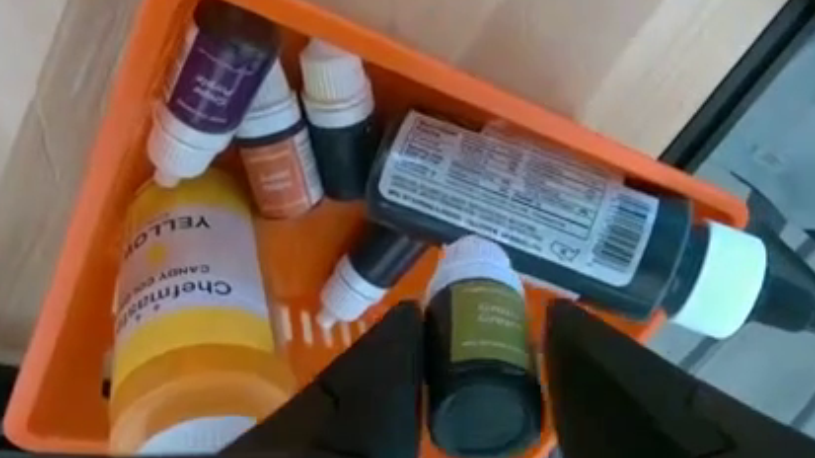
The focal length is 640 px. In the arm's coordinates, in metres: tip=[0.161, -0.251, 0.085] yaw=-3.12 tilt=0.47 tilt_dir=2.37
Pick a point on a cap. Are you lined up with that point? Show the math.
Cap: at (715, 312)
Where the gripper would land: (395, 171)
Gap right in the picture: about 0.065 m
Gap up in the picture: about -0.029 m
Picture right, in the arm's axes = (cos(yaw), sin(yaw)) = (cos(-3.12), sin(-3.12)) = (-1.000, -0.022)
Picture up, in the arm's axes = (-sin(yaw), cos(yaw)) = (0.022, -1.000)
Move = gap right * picture right + gap up * picture up = 0.065 * (-1.000, -0.022) + (-0.029) * (0.022, -1.000) = (-0.066, 0.028) m
Goal = tip + move = (0.161, -0.251) + (-0.066, 0.028) = (0.095, -0.223) m
Distance to move = sqrt((-0.066)^2 + 0.028^2) = 0.072 m
Lined up (within 0.02 m)? 0.072 >= 0.02, so no
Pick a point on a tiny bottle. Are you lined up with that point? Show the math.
Tiny bottle: at (271, 137)
Where the gripper would land: (395, 171)
Gap right in the picture: about -0.025 m
Gap up in the picture: about 0.008 m
Picture right, in the arm's axes = (cos(yaw), sin(yaw)) = (cos(-3.12), sin(-3.12)) = (-1.000, -0.022)
Picture up, in the arm's axes = (-sin(yaw), cos(yaw)) = (0.022, -1.000)
Move = gap right * picture right + gap up * picture up = -0.025 * (-1.000, -0.022) + 0.008 * (0.022, -1.000) = (0.025, -0.007) m
Goal = tip + move = (0.161, -0.251) + (0.025, -0.007) = (0.186, -0.258) m
Distance to move = sqrt(0.025^2 + (-0.007)^2) = 0.026 m
Lined up (within 0.02 m)? 0.026 >= 0.02, so no
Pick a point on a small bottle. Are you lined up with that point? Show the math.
Small bottle: at (482, 374)
Where the gripper would land: (395, 171)
Gap right in the picture: about -0.010 m (as if seen from straight overhead; perspective puts the point's pixel right of the landing spot)
Gap up in the picture: about 0.015 m (as if seen from straight overhead; perspective puts the point's pixel below the landing spot)
Picture right, in the arm's axes = (cos(yaw), sin(yaw)) = (cos(-3.12), sin(-3.12)) = (-1.000, -0.022)
Picture up, in the arm's axes = (-sin(yaw), cos(yaw)) = (0.022, -1.000)
Move = gap right * picture right + gap up * picture up = -0.010 * (-1.000, -0.022) + 0.015 * (0.022, -1.000) = (0.010, -0.015) m
Goal = tip + move = (0.161, -0.251) + (0.010, -0.015) = (0.171, -0.266) m
Distance to move = sqrt(0.010^2 + (-0.015)^2) = 0.018 m
Lined up (within 0.02 m)? 0.018 < 0.02, so yes
